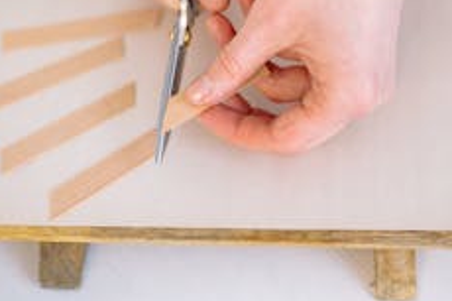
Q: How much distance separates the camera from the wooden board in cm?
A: 49.6
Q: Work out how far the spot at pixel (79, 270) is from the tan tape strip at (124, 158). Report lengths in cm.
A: 6.1
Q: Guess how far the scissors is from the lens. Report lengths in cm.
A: 51.1
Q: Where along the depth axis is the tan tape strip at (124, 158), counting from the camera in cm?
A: 50.6
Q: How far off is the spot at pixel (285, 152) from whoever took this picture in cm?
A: 49.3
